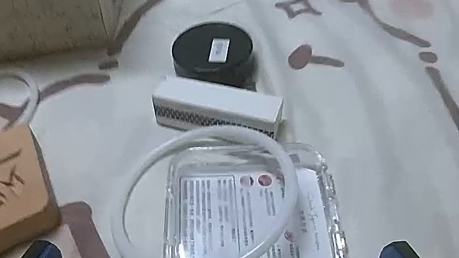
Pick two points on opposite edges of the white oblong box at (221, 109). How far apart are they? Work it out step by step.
Real size: about 6.6 cm
Opposite edges: (151, 97), (281, 121)
Size in pixels = sqrt((281 - 151)^2 + (121 - 97)^2) = 132 px
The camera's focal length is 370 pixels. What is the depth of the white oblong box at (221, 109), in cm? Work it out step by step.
Distance from the camera = focal length * real size / size in pixels = 370 * 6.6 / 132 = 18.5 cm
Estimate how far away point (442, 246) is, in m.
0.143
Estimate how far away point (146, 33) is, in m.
0.248
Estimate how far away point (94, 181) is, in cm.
17.2
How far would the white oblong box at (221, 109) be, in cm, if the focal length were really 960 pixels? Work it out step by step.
Distance from the camera = focal length * real size / size in pixels = 960 * 6.6 / 132 = 48.0 cm
